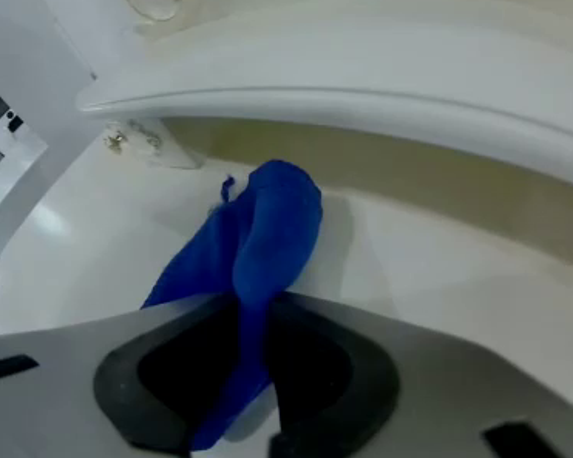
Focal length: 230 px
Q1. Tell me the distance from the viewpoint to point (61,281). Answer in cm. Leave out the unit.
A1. 17.6

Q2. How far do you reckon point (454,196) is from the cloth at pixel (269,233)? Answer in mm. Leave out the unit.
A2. 114

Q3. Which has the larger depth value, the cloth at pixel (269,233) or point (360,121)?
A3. cloth at pixel (269,233)

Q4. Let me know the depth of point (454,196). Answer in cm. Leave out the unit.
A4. 12.8

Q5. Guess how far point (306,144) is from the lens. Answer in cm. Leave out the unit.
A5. 17.5

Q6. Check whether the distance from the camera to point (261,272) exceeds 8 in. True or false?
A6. False.

